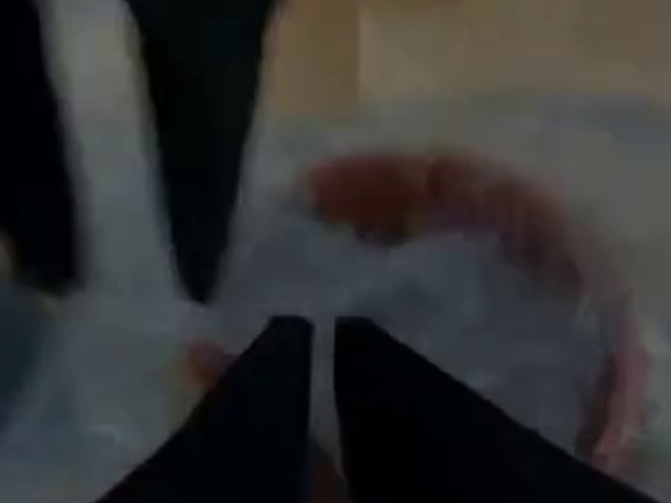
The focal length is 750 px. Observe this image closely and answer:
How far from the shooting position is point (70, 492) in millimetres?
255

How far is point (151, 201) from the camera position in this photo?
1.010 ft

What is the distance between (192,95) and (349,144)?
0.656 feet

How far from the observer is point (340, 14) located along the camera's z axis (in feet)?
1.094

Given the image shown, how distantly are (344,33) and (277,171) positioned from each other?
75 mm

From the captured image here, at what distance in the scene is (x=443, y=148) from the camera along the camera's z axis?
0.954ft

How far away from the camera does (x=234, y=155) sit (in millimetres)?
115

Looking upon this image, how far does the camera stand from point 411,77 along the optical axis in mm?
309

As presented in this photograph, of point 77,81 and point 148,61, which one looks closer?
point 148,61

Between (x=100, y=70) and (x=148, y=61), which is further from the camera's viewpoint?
(x=100, y=70)

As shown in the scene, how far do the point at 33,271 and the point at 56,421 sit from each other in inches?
6.39

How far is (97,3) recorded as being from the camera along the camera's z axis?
375mm

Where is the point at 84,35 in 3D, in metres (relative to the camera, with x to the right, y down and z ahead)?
(-0.129, -0.110, 0.365)

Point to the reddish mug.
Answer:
(473, 298)

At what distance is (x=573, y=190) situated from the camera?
272mm

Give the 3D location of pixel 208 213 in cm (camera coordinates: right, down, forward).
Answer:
(-2.0, -0.6, 11.6)

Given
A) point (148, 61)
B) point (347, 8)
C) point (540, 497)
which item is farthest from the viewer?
point (347, 8)

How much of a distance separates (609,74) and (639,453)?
140 millimetres
